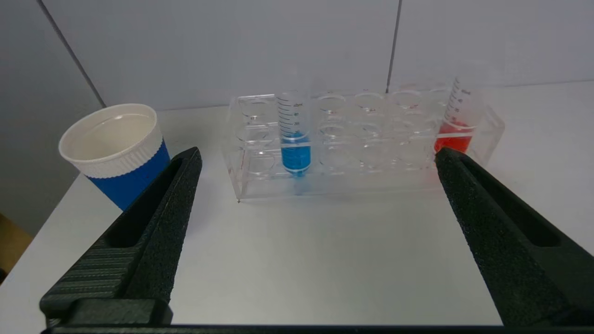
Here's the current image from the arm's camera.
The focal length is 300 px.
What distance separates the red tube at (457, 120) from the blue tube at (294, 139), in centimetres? about 14 centimetres
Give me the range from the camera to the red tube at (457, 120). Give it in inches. about 10 inches
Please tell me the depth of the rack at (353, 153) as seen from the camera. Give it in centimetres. about 33 centimetres
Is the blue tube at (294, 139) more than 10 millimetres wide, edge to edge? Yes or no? yes
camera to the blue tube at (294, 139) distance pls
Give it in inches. about 10 inches
